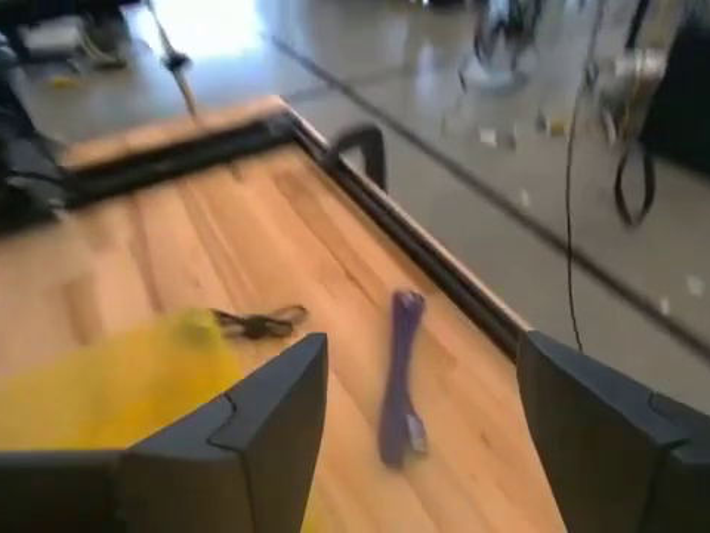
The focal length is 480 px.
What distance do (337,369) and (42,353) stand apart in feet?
0.878

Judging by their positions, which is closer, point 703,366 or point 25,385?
point 25,385

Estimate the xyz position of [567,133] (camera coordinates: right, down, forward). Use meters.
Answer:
(1.090, -0.679, 2.390)

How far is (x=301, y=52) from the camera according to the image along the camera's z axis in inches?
134.46

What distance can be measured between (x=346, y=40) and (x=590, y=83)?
1771mm

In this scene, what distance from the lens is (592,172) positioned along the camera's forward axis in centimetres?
212.1

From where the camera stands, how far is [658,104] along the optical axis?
2021mm

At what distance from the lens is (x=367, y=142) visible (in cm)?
64.4

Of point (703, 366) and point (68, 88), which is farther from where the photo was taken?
point (68, 88)

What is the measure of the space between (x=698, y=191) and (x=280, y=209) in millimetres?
2112

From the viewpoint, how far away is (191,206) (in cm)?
60.2

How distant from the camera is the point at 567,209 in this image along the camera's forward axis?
192.6 centimetres

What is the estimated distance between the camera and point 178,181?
650 millimetres

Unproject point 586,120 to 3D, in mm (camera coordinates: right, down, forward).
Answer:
(1240, -780, 2486)

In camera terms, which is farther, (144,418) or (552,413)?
(144,418)

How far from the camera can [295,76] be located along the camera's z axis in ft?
10.084

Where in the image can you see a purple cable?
(400, 376)

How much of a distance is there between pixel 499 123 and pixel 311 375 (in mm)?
2661
